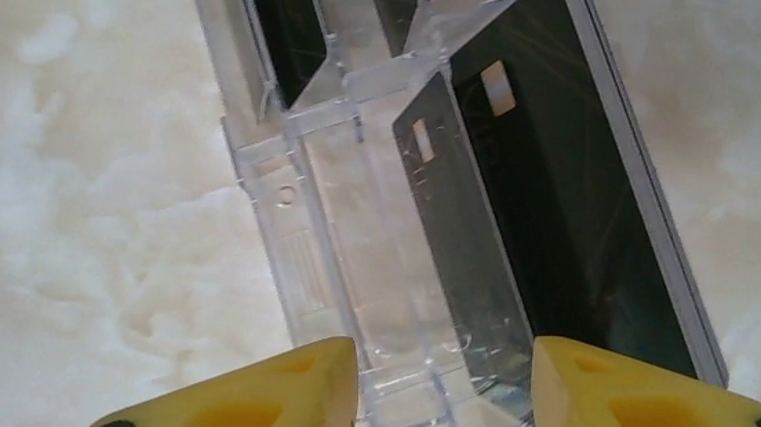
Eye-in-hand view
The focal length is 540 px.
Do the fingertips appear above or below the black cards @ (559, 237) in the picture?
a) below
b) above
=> a) below
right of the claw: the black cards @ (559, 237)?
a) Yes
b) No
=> a) Yes
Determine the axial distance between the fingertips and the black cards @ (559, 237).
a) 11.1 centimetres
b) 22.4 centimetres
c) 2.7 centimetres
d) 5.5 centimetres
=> c) 2.7 centimetres
